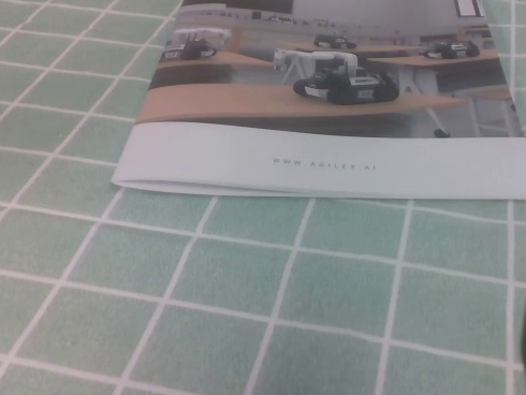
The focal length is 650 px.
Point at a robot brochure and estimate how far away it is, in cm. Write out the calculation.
Pixel: (317, 75)
Edge pixels: (155, 69), (505, 77)
Size in pixels = √((505 − 155)² + (77 − 69)²) = 350 px
Real size ≈ 21.0 cm
Distance = focal length × real size / size in pixels = 650 × 21.0 / 350 = 39.0 cm
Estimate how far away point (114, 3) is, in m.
0.476
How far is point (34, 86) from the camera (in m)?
0.396
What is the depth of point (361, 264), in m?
0.287
